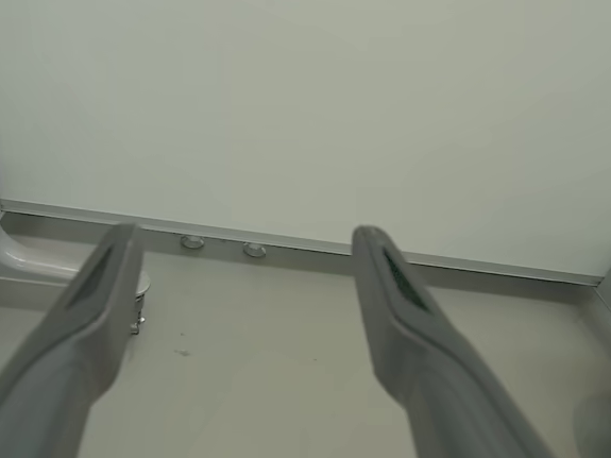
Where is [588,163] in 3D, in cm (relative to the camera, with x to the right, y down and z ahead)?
(38.0, -9.0, 75.1)

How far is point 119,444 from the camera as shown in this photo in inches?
21.48

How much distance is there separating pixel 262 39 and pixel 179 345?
399 mm

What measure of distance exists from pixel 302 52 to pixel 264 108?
8.3cm

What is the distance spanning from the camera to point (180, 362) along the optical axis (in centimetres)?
64.8

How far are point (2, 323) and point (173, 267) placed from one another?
0.254m

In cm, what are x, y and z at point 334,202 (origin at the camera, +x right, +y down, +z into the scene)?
(4.0, -3.8, 74.5)

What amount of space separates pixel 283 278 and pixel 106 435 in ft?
1.181

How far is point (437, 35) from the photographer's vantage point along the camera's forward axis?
614mm

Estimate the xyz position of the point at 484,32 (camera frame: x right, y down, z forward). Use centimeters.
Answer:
(20.4, -22.8, 61.9)

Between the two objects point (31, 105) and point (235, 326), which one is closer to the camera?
point (31, 105)

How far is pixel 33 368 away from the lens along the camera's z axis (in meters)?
0.070

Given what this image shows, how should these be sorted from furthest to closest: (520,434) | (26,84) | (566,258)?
(566,258)
(26,84)
(520,434)

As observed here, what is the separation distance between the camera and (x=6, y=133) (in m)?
0.615

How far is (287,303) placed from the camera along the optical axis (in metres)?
0.779

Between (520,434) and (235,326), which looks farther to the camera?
(235,326)

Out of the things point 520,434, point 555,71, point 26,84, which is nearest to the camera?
point 520,434

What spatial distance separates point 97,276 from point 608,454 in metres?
0.800

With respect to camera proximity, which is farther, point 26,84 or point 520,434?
point 26,84

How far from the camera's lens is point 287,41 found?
23.38 inches

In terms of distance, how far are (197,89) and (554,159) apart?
0.487 m

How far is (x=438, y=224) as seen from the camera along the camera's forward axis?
2.592ft

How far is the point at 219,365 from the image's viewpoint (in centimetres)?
66.2
